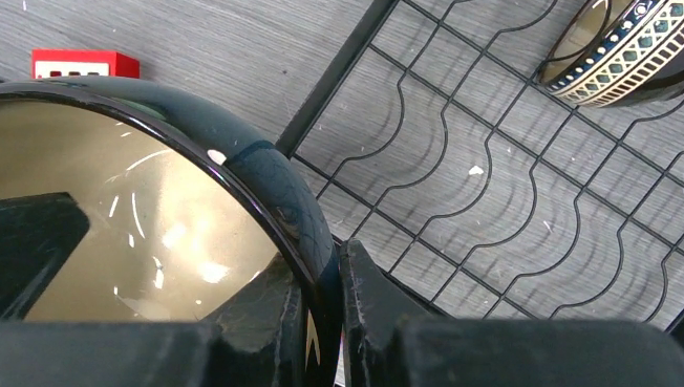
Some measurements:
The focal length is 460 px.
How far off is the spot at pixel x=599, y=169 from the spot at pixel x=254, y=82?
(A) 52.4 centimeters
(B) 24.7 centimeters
B
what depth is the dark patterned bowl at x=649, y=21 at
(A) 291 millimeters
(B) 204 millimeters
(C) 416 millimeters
B
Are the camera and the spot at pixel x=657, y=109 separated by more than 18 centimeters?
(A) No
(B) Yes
B
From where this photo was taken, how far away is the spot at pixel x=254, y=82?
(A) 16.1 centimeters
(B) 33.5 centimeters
B
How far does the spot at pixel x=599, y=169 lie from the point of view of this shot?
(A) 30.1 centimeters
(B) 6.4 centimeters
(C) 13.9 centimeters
A
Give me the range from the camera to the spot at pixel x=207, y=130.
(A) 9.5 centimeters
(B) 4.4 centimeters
A
